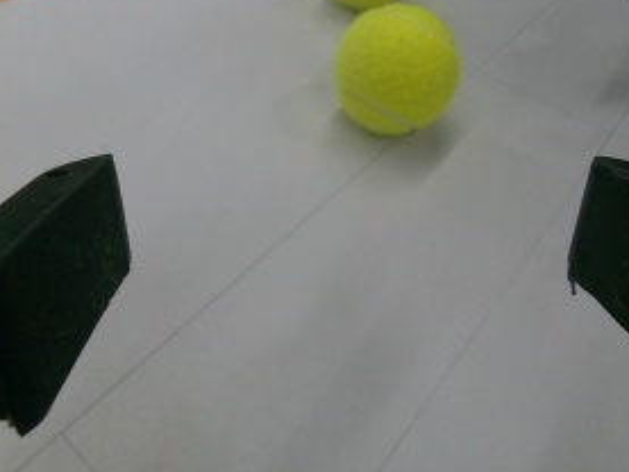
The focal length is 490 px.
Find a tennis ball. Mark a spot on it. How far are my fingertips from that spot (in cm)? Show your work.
Where the fingertips would meet: at (339, 198), depth ≈ 10.8 cm
Tennis ball: at (396, 57), depth ≈ 23.3 cm
Ahead = object depth - fingertip depth = 23.3 - 10.8 = 12.5 cm
Right of the fingertips ≈ 3.3 cm
Down from the fingertips ≈ -7.2 cm
Total distance = √(ahead² + right² + down²) = √(12.5² + 3.3² + (-7.2)²) = 14.8 cm
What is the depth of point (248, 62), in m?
0.32
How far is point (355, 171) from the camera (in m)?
0.26
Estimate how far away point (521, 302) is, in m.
0.21
